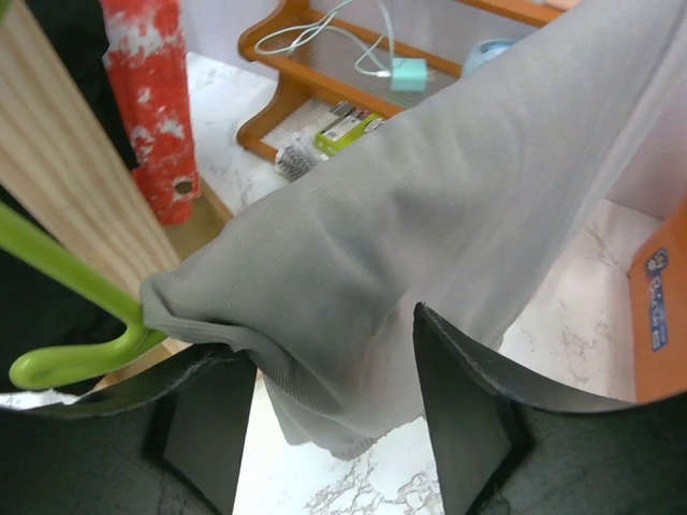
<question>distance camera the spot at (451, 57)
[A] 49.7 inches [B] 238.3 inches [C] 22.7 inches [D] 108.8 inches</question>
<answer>C</answer>
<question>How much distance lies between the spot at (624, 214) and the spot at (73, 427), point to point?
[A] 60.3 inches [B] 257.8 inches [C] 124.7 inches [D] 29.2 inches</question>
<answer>D</answer>
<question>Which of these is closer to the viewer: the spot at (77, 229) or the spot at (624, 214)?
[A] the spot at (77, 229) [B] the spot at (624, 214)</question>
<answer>A</answer>
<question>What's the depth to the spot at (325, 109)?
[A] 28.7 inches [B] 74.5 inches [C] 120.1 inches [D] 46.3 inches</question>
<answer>A</answer>
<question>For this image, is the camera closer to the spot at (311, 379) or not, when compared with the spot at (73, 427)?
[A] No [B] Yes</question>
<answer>A</answer>
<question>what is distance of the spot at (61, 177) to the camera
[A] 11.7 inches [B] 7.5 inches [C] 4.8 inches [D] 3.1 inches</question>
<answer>B</answer>
